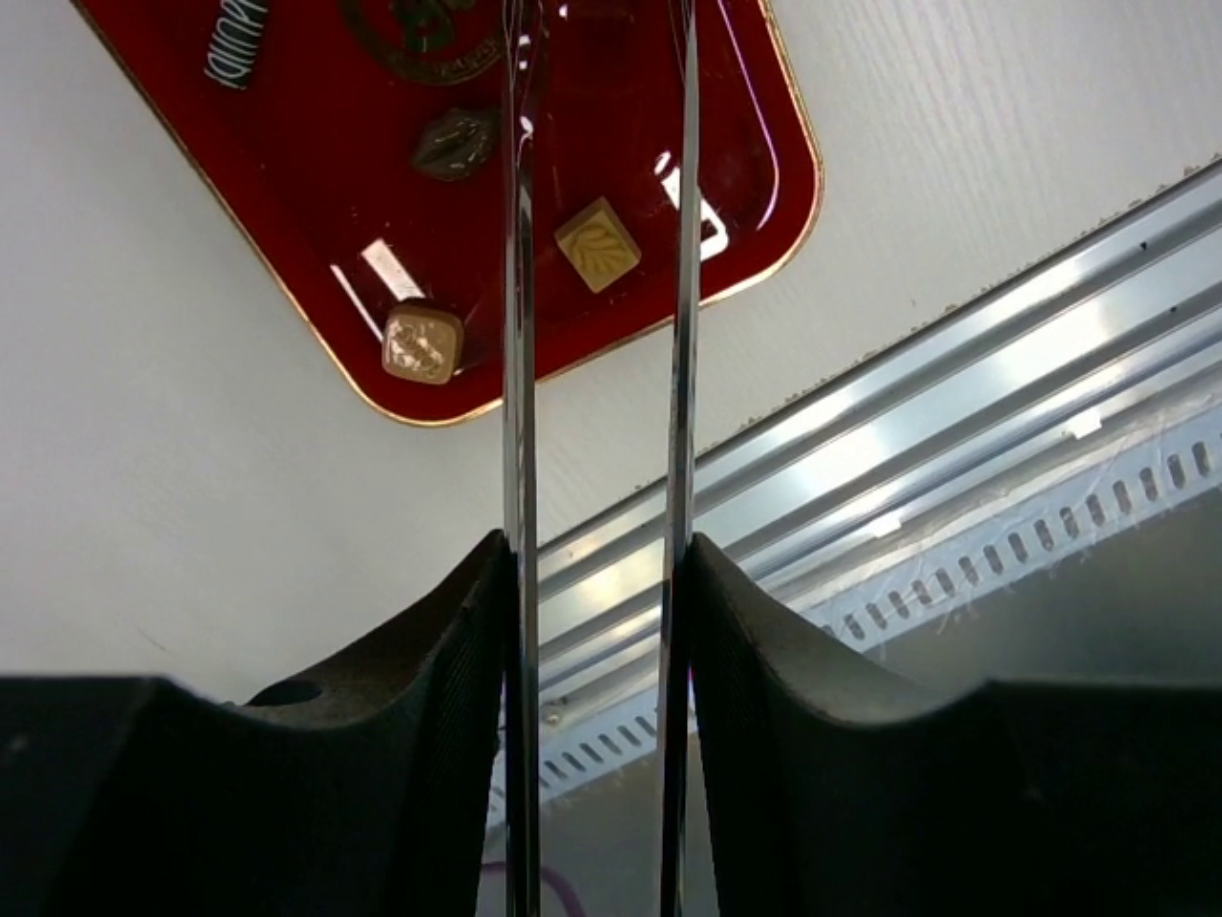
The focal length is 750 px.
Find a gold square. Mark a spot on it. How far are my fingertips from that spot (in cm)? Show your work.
Where the fingertips would meet: pixel (595, 554), depth: about 14.9 cm
Gold square: pixel (596, 243), depth: about 23.3 cm
Forward = object depth - fingertip depth = 23.3 - 14.9 = 8.4 cm
Right of the fingertips: about -0.2 cm
Down from the fingertips: about -8.6 cm
Total distance = sqrt(forward^2 + right^2 + down^2) = sqrt(8.4^2 + (-0.2)^2 + (-8.6)^2) = 12.0 cm
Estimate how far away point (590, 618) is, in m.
0.333
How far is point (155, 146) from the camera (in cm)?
23.4
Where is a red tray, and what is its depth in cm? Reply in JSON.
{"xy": [302, 151], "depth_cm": 23.4}
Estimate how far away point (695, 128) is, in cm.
23.0
